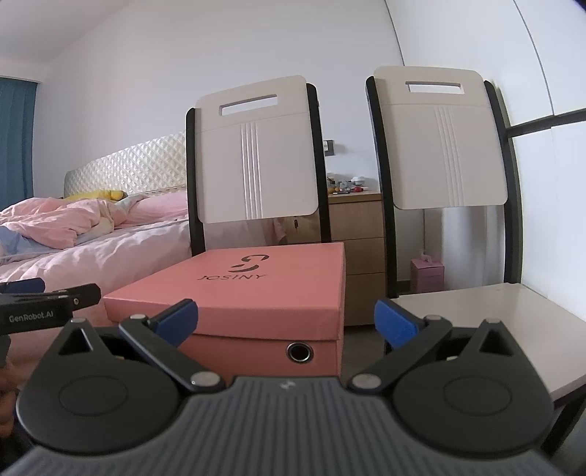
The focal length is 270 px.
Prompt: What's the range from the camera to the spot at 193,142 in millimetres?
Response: Approximately 638 mm.

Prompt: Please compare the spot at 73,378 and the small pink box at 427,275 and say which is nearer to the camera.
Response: The spot at 73,378.

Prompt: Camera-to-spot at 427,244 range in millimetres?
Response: Approximately 1349 mm.

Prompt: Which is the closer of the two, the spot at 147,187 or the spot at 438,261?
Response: The spot at 438,261.

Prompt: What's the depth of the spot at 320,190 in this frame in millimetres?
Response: Approximately 576 mm.

